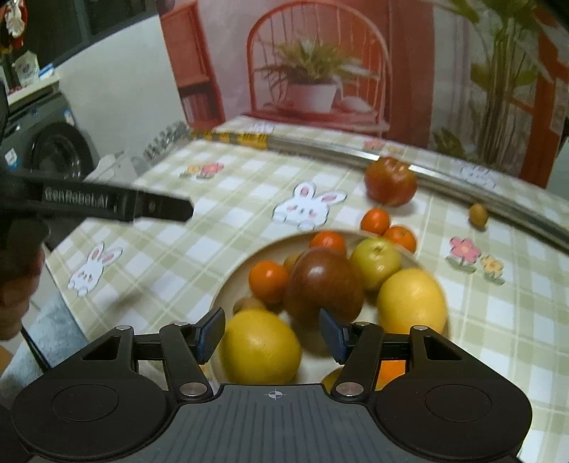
### I need to know if the surface at [297, 139] is closer than 95cm to the camera.
Yep

### Camera distance of the surface at [85, 156] (cm)?
113.7

### what is distance of the surface at [124, 271] to the camera
Answer in cm.
29.8

### The surface at [369, 347] is how far from the camera (cm)?
7.8

